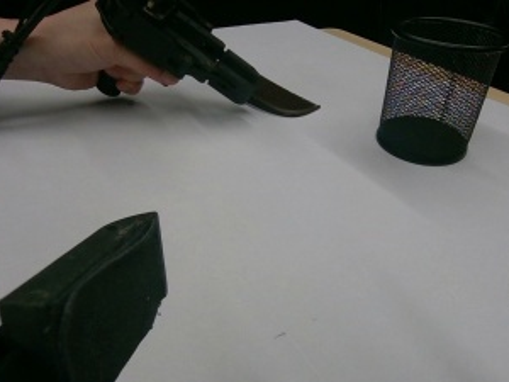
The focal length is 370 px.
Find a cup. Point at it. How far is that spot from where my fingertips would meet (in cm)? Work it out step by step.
Where the fingertips would meet: at (339, 224), depth: about 11.2 cm
Cup: at (448, 50), depth: about 25.5 cm
Ahead = object depth - fingertip depth = 25.5 - 11.2 = 14.3 cm
Right of the fingertips: about 8.8 cm
Down from the fingertips: about -11.3 cm
Total distance = sqrt(ahead^2 + right^2 + down^2) = sqrt(14.3^2 + 8.8^2 + (-11.3)^2) = 20.2 cm
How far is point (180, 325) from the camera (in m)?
0.18
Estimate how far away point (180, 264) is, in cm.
21.5
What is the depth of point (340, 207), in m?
0.26
